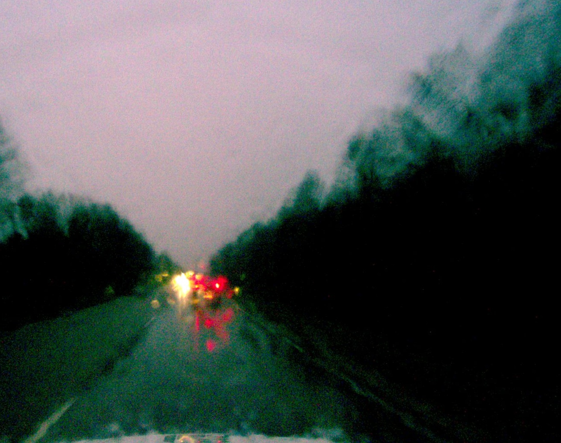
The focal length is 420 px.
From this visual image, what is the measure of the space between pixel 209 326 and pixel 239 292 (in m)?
9.24

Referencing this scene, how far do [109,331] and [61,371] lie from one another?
17.0 feet

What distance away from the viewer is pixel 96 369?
640cm

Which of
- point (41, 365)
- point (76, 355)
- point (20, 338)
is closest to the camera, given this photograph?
point (41, 365)

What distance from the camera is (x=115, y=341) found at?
8997mm

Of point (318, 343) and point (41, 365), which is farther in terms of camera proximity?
point (318, 343)

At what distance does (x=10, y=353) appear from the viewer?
7283 millimetres

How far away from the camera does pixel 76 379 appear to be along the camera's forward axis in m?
5.78

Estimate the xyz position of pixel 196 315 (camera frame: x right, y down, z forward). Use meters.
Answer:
(-4.53, 5.01, 21.58)

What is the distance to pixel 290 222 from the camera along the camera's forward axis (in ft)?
156

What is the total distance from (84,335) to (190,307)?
11464 mm

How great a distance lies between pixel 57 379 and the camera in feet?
18.1

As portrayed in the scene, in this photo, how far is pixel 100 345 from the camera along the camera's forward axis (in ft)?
28.0

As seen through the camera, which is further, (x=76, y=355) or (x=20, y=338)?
(x=20, y=338)

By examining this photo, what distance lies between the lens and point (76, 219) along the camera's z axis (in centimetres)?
3992

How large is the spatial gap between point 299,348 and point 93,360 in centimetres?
430

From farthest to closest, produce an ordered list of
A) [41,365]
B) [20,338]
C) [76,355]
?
[20,338] → [76,355] → [41,365]

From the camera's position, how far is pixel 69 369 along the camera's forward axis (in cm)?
614

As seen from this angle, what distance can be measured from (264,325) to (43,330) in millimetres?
6791

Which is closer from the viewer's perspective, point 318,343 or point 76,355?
point 76,355

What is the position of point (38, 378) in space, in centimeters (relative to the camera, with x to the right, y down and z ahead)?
(-371, 239, 560)

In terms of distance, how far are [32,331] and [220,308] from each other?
11.9m

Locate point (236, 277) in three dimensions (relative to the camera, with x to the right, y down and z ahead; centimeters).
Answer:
(-335, 426, 3105)
